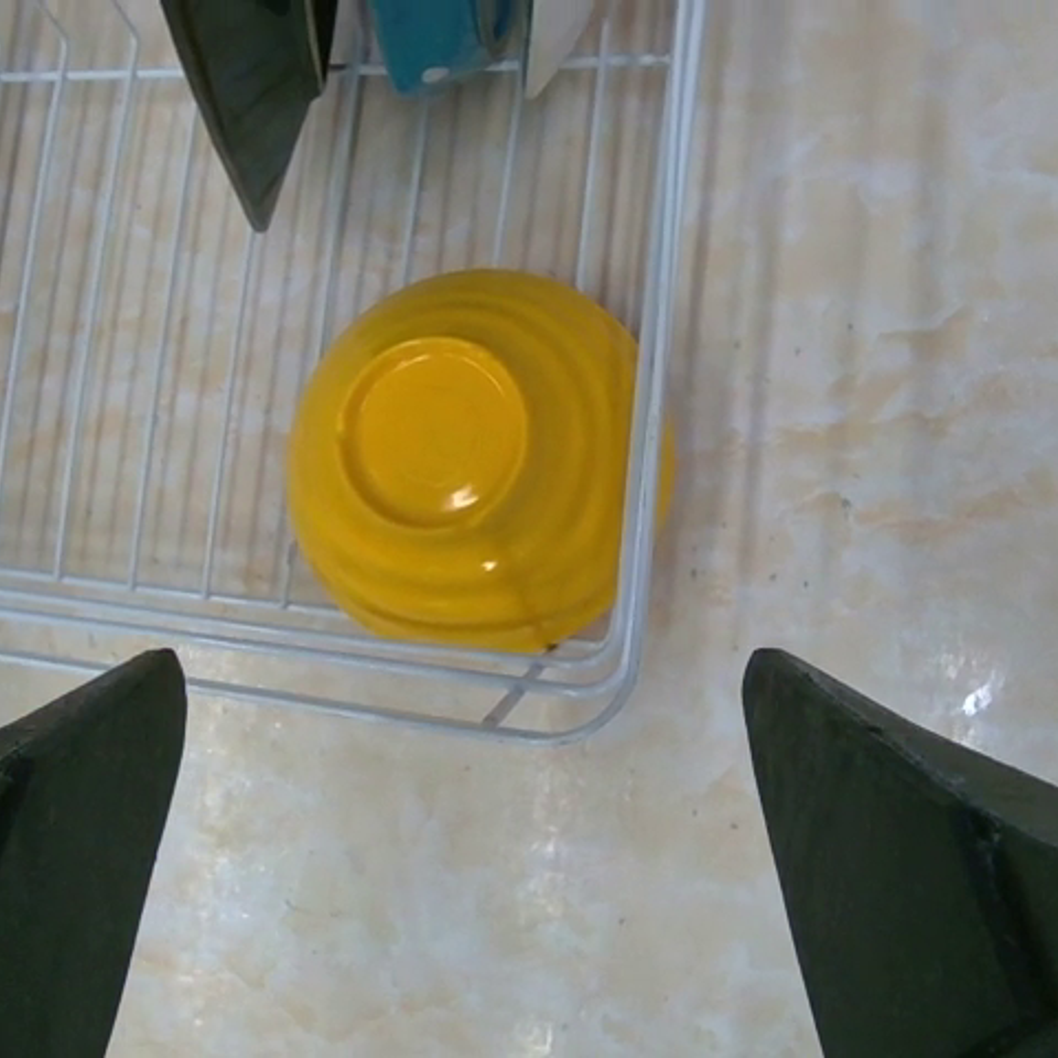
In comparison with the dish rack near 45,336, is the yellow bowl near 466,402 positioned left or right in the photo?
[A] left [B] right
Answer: B
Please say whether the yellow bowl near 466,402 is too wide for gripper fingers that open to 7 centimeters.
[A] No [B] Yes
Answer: B
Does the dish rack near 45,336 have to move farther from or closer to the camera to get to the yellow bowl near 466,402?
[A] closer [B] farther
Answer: A
